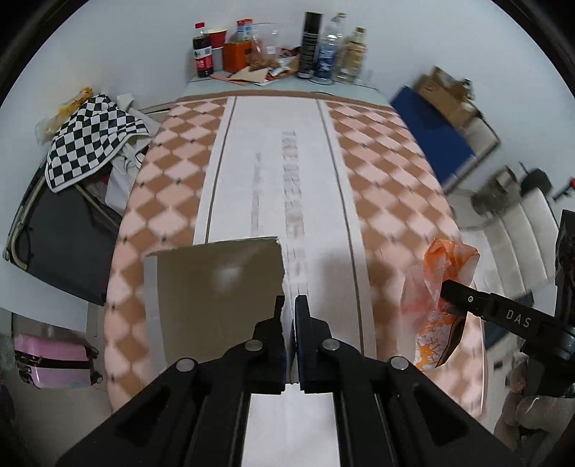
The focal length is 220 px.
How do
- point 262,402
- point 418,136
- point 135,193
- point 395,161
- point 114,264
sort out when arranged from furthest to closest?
point 418,136 → point 395,161 → point 135,193 → point 114,264 → point 262,402

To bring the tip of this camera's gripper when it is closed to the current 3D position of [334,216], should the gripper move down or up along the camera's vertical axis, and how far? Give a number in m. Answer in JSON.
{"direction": "up", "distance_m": 0.077}

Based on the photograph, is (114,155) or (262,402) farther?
(114,155)

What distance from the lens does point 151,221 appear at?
0.312m

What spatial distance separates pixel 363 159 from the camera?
414 mm

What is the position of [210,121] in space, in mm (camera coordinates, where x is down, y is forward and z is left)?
(-277, 429, 180)

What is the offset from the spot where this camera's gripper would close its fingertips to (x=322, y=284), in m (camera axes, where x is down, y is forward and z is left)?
(0.023, 0.167, -0.046)

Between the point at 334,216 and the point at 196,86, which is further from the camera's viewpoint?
the point at 196,86

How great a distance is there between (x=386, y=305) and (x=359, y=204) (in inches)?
6.81

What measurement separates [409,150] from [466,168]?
18.78 inches

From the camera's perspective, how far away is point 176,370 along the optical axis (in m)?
0.064

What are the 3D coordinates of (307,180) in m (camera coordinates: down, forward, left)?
(-0.107, 0.372, -0.032)

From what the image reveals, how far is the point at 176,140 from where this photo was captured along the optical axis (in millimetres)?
397

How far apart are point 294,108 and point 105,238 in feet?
3.060

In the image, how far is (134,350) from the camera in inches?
8.95

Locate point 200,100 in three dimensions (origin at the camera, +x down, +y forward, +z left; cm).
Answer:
(-39.0, 47.6, 24.3)

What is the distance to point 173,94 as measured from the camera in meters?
0.669

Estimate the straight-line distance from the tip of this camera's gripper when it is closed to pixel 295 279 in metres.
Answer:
0.168

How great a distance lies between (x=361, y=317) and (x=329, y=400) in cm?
12.5

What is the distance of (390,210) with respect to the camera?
0.364m

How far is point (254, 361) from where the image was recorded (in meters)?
0.076

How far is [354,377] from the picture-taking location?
63mm

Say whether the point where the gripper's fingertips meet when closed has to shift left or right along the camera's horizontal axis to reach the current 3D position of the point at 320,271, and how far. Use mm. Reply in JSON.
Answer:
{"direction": "right", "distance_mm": 44}

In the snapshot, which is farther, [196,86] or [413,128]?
[413,128]

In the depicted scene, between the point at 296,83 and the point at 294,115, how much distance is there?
20.9 centimetres

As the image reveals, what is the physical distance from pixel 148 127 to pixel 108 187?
28.9 cm

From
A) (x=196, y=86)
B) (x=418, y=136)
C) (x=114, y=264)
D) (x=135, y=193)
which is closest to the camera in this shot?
(x=114, y=264)
